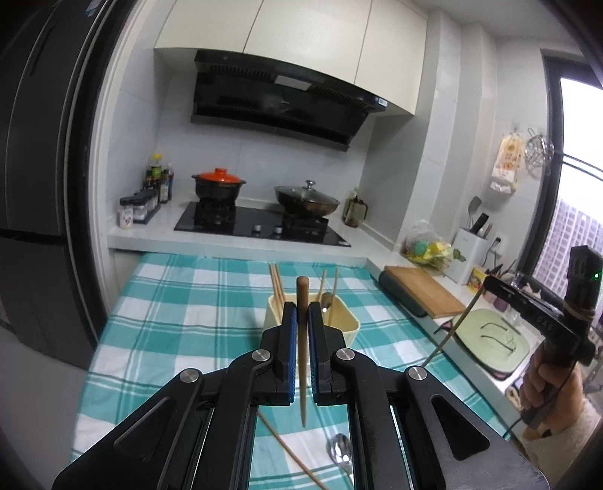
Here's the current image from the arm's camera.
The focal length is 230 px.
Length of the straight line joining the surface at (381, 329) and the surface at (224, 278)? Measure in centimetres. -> 48.5 cm
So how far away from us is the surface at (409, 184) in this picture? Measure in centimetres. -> 101.3 cm
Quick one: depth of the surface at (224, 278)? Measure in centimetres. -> 67.2 cm
